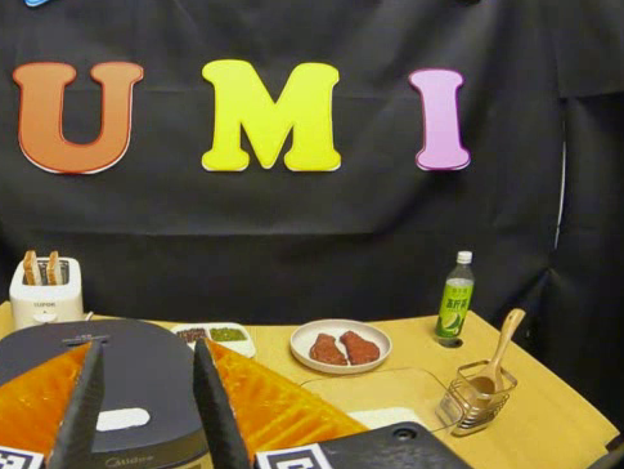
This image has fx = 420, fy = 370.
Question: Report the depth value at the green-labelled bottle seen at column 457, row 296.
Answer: 725 mm

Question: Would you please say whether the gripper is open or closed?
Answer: The gripper is open.

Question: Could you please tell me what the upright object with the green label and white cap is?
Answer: It is a bottle.

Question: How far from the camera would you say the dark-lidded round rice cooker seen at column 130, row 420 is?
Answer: 259 mm

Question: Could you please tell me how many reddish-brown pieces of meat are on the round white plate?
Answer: There are two pieces of meat on the plate.

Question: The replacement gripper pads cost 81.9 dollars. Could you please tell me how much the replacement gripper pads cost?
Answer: The replacement gripper pads cost 81.9 dollars.

